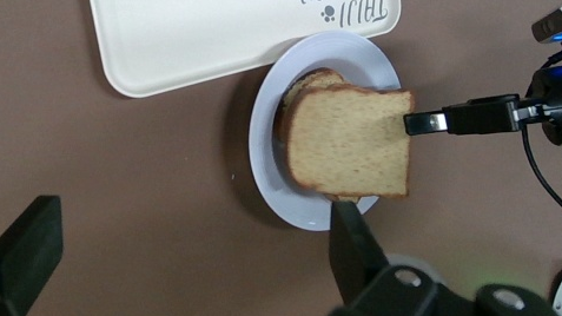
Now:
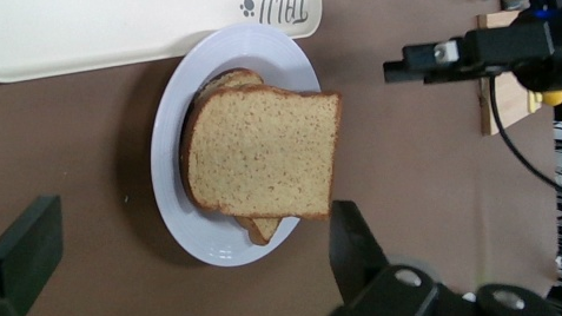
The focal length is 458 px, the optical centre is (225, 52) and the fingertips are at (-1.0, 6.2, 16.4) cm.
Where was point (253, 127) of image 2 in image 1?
[340, 120]
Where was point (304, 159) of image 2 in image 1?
[384, 147]
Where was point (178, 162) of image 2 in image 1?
[273, 148]
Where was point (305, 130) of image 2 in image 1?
[384, 122]
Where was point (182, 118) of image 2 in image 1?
[273, 113]
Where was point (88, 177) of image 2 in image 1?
[203, 161]
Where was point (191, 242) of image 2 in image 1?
[287, 213]
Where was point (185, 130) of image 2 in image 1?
[281, 122]
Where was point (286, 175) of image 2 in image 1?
[369, 160]
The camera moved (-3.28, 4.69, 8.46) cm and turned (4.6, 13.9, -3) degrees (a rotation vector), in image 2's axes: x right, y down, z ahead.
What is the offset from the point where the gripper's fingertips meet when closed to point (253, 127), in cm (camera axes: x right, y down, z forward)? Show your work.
In image 1: (340, 120)
Lens distortion: small
With the camera's turn undone = (340, 120) rotated by (-4.6, -13.9, 3) degrees = (223, 159)
Shift in y = 159 − 127 = 32 px
Pixels from centre = 159 − 52 = 107 px
Depth = (focal length × move down − pixels from centre × move ahead) / shift = (458 × 4.69 − 107 × 8.46) / 32 = (2148.02 − 905.22) / 32 = 1242.8 / 32 = 38.8 cm
Right of the camera = (x − centre x) × depth / focal length = (253 − 225) × 38.8 / 458 = 2.4 cm
Down from the camera = (y − centre y) × depth / focal length = (127 − 52) × 38.8 / 458 = 6.4 cm
From the fingertips = (right, down, depth) − fingertips = (2.4, 6.4, 38.8) − (-1.0, 6.2, 16.4) = (3.4, 0.2, 22.4) cm
Is that point where the fingertips would close? no
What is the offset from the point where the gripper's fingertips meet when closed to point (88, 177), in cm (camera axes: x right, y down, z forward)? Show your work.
In image 1: (203, 161)
Lens distortion: small
With the camera's turn undone = (203, 161) rotated by (-4.6, -13.9, 3) degrees = (79, 202)
Shift in y = 202 − 177 = 25 px
Pixels from centre = 202 − 52 = 150 px
Depth = (focal length × move down − pixels from centre × move ahead) / shift = (458 × 4.69 − 150 × 8.46) / 25 = (2148.02 − 1269) / 25 = 879.02 / 25 = 35.2 cm
Right of the camera = (x − centre x) × depth / focal length = (88 − 225) × 35.2 / 458 = -10.5 cm
Down from the camera = (y − centre y) × depth / focal length = (177 − 52) × 35.2 / 458 = 9.6 cm
From the fingertips = (right, down, depth) − fingertips = (-10.5, 9.6, 35.2) − (-1.0, 6.2, 16.4) = (-9.5, 3.4, 18.8) cm
Is that point where the fingertips would close? no
